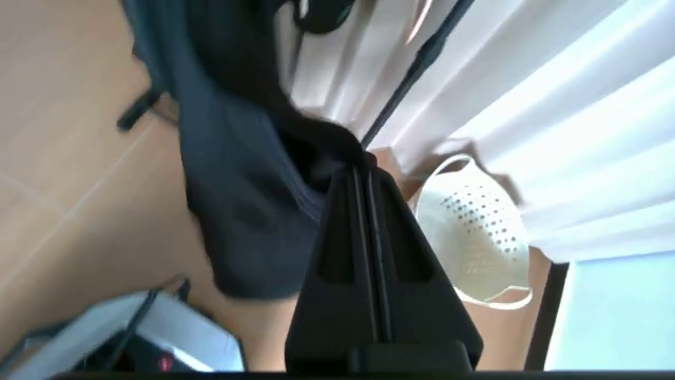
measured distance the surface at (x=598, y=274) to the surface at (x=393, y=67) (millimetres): 1064
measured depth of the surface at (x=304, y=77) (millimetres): 1153
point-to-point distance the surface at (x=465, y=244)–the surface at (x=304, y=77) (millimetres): 851
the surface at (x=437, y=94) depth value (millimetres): 1044
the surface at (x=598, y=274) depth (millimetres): 1238
